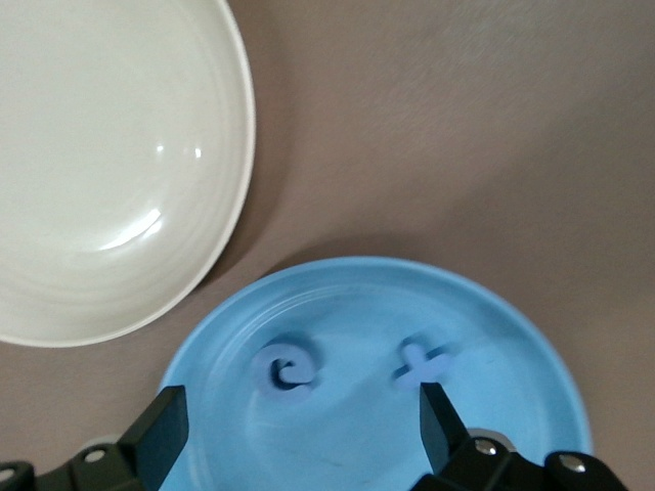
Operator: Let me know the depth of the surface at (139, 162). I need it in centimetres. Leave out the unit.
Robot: 19.1
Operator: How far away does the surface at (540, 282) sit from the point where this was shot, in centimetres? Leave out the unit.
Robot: 18.9
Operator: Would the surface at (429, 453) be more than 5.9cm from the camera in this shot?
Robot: yes
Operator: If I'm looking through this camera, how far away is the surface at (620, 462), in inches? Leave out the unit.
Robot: 7.9
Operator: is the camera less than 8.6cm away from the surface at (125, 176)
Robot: no
